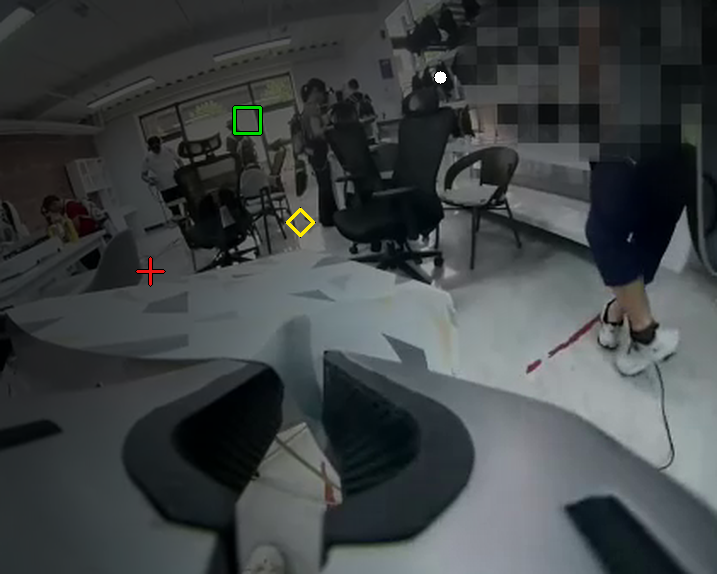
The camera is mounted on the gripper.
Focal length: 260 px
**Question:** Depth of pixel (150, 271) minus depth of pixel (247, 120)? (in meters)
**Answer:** -1.23

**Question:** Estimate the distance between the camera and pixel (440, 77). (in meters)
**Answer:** 1.72

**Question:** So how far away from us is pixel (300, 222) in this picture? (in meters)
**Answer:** 3.02

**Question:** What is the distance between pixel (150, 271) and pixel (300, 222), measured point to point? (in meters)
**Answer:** 1.95

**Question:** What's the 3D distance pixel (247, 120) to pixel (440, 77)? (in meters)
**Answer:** 3.56

